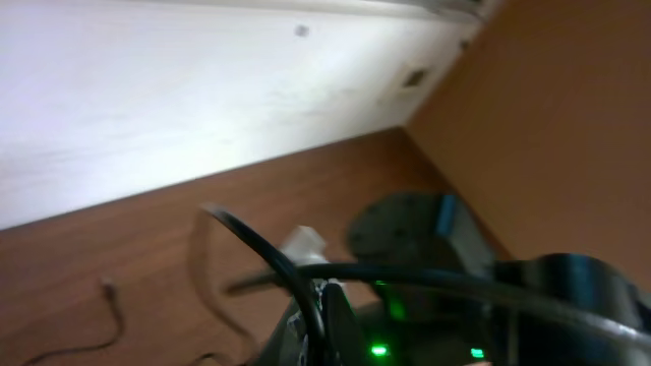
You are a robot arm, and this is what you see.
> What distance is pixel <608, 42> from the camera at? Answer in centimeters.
Around 67.2 centimeters.
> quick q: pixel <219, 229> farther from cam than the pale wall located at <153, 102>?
Yes.
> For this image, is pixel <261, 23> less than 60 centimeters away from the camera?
Yes.
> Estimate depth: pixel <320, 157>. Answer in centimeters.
Around 85.1 centimeters.
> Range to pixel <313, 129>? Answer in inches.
Around 30.8 inches.
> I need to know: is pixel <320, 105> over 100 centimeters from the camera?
No.
